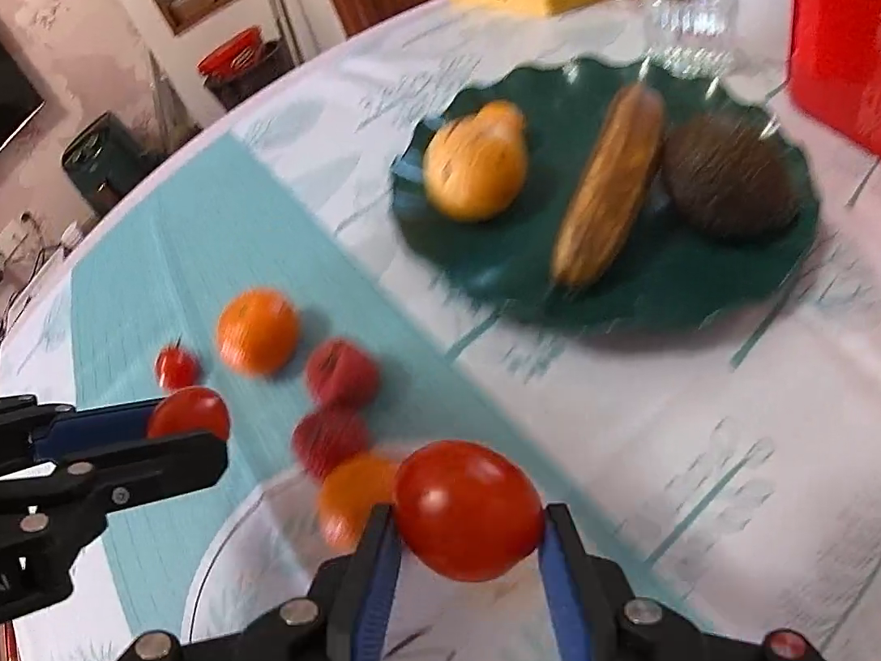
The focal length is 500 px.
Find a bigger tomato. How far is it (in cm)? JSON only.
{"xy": [468, 512], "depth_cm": 10.5}
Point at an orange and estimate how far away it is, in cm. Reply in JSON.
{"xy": [257, 332], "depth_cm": 22.7}
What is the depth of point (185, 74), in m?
1.152
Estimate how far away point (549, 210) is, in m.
0.254
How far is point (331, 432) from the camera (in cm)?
19.7
